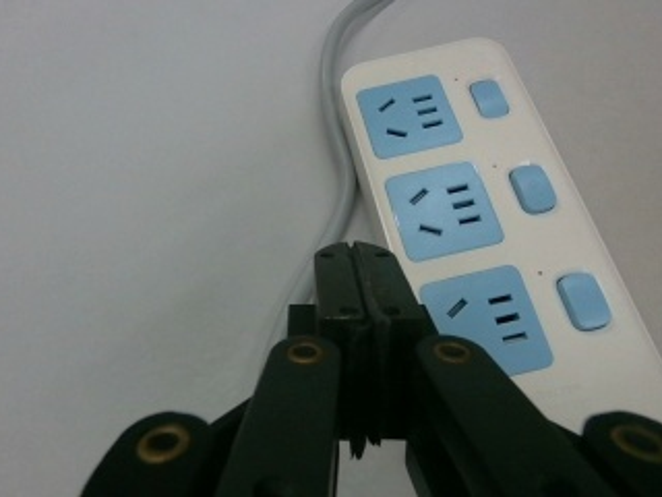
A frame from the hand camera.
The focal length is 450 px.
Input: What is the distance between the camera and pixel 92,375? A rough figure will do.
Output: 17 cm.
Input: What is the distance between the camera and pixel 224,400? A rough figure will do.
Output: 17 cm.
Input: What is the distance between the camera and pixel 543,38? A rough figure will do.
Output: 23 cm.
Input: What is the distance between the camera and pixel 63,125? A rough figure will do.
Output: 22 cm.
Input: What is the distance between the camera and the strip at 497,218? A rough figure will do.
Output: 16 cm.
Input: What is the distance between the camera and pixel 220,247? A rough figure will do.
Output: 19 cm.
